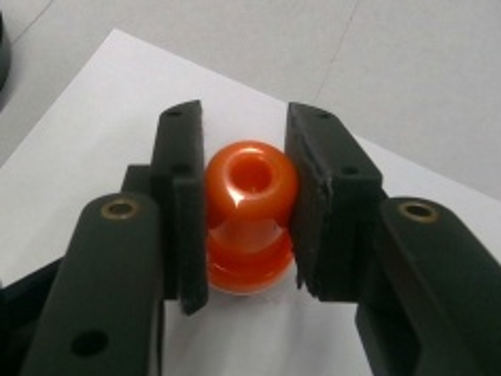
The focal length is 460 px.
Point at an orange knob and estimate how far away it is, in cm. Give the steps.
Position in the image: (251, 173)
Endpoints: (251, 141), (251, 292)
Apparent size = 292 − 141 = 151 px
True size ≈ 3.2 cm
Distance from the camera = focal length × true size / apparent size = 460 × 3.2 / 151 = 9.7 cm
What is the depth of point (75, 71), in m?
0.137
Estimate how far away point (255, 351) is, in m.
0.105
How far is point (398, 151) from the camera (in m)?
0.138
